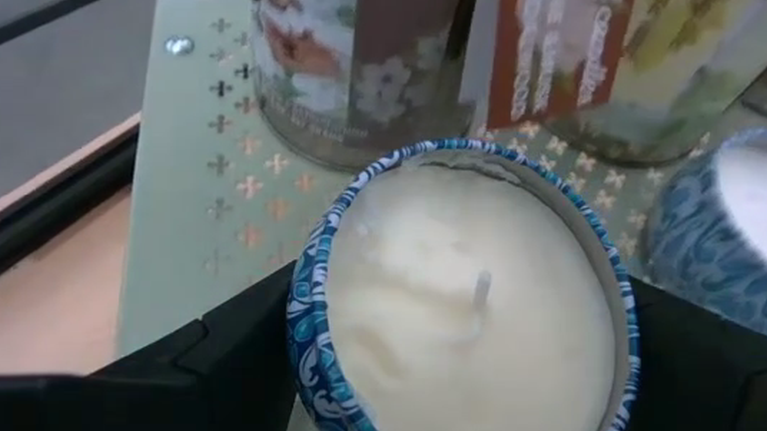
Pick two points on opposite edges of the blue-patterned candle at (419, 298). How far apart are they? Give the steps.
True size ≈ 6.1 cm
Endpoints: (289, 298), (631, 298)
Size in pixels = 631 − 289 = 342 px
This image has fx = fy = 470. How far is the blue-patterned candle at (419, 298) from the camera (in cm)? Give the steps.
Distance from the camera = focal length × true size / size in pixels = 470 × 6.1 / 342 = 8.4 cm
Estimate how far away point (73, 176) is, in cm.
28.8
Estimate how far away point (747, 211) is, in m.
0.123
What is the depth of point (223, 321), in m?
0.074
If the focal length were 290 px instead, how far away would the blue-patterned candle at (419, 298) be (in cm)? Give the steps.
Distance from the camera = focal length × true size / size in pixels = 290 × 6.1 / 342 = 5.2 cm
